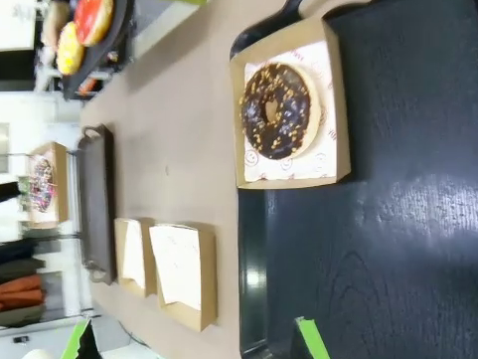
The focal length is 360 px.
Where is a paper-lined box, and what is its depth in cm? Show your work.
Position in the image: (183, 249)
Edges: (182, 226), (186, 325)
Apparent span = sqrt((186 - 182)^2 + (325 - 226)^2) = 99 px
True span: about 15.2 cm
Depth = focal length * true span / apparent span = 360 * 15.2 / 99 = 55.3 cm
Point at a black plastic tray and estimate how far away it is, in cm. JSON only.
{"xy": [387, 254], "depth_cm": 26.3}
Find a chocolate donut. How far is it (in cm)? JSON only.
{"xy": [278, 104], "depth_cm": 30.3}
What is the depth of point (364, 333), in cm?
28.5
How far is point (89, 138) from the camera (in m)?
0.95
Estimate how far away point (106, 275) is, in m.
0.90
